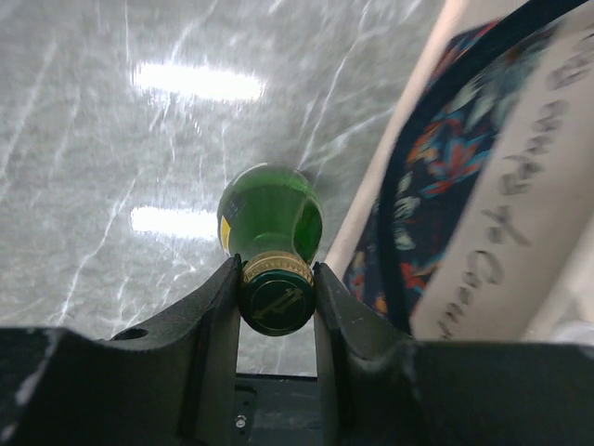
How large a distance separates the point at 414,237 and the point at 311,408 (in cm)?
23.2

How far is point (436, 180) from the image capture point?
0.245 m

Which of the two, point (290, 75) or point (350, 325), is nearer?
point (350, 325)

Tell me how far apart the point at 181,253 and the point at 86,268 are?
0.095 metres

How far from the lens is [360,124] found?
350 millimetres

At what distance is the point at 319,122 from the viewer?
0.346 meters

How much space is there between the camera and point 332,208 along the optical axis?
1.209 feet

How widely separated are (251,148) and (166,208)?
0.334ft

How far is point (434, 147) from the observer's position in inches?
10.25

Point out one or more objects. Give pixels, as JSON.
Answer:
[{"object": "green glass bottle", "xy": [268, 215]}]

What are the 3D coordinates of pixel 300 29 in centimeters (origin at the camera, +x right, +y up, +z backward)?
(0.4, 17.6, -32.4)

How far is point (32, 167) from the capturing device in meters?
0.332

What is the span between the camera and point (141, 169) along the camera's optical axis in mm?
342

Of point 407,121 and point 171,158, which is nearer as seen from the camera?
point 407,121

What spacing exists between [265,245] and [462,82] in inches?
5.83

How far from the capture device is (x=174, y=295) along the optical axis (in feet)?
1.232

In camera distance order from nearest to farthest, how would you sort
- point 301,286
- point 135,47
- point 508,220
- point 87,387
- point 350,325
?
1. point 87,387
2. point 350,325
3. point 301,286
4. point 508,220
5. point 135,47

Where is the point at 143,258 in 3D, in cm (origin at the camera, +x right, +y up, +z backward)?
(-15.3, -3.4, -36.3)
